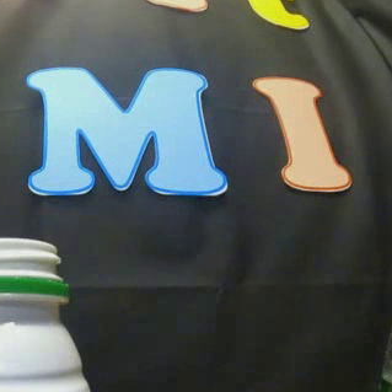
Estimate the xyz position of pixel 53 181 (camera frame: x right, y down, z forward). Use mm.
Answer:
(-233, -31, 647)

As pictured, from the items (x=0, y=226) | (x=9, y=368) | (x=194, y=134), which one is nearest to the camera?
(x=9, y=368)

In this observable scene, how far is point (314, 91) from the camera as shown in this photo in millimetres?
825

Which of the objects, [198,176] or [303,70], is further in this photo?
[303,70]

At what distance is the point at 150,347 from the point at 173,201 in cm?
27.3

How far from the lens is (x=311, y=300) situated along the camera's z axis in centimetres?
68.8

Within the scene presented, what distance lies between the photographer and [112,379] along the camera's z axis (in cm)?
57.7

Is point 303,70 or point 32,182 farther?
point 303,70

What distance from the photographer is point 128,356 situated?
0.594m

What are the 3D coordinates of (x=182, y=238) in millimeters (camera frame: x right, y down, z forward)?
(-23, 80, 664)

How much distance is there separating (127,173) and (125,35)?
352mm

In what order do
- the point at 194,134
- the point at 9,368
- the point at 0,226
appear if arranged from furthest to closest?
1. the point at 194,134
2. the point at 0,226
3. the point at 9,368

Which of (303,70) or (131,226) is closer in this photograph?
(131,226)

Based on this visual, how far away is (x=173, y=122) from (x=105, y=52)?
0.698 feet

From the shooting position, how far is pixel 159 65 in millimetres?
758

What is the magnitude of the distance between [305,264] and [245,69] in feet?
1.428

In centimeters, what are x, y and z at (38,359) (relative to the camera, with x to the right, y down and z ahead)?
(-3.7, 4.6, 8.5)

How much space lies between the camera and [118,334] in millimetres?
599

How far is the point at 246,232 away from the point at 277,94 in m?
0.332

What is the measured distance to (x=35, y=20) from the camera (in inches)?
29.64

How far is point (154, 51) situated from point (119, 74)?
0.101 meters

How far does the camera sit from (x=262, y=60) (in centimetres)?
82.1

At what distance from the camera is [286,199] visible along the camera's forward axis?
2.388 feet
